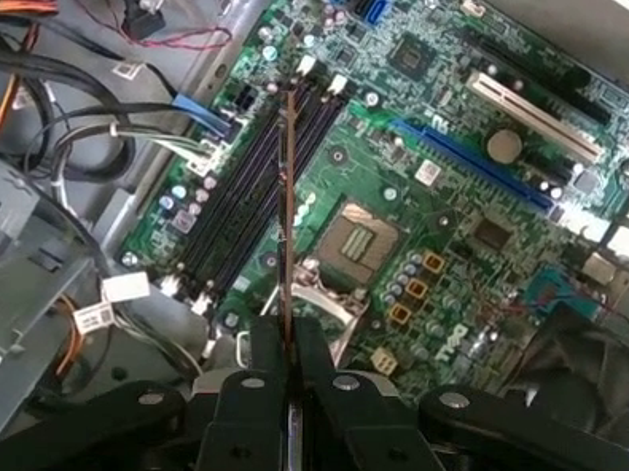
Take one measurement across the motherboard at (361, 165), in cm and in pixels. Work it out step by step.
Physical size ≈ 23.9 cm
Opposite edges: (225, 82), (569, 292)
Apparent size = √((569 - 225)² + (292 - 82)²) = 403 px
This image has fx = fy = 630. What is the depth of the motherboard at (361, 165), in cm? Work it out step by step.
Depth = focal length · physical size / apparent size = 630 · 23.9 / 403 = 37.4 cm
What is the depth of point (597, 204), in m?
0.377
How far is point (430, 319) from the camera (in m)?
0.381
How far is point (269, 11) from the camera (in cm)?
36.2
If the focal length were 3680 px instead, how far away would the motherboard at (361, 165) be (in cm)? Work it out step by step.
Depth = focal length · physical size / apparent size = 3680 · 23.9 / 403 = 218.2 cm
